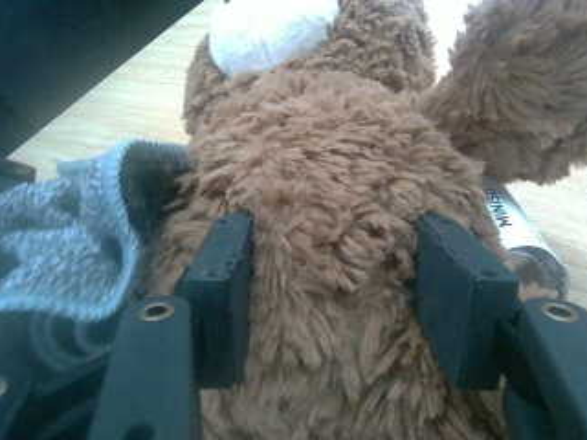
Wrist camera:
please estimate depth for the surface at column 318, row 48 16.4cm.
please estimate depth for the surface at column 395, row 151 10.1cm.
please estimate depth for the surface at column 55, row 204 13.8cm.
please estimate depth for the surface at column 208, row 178 10.8cm.
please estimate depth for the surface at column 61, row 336 13.4cm.
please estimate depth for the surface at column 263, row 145 10.8cm.
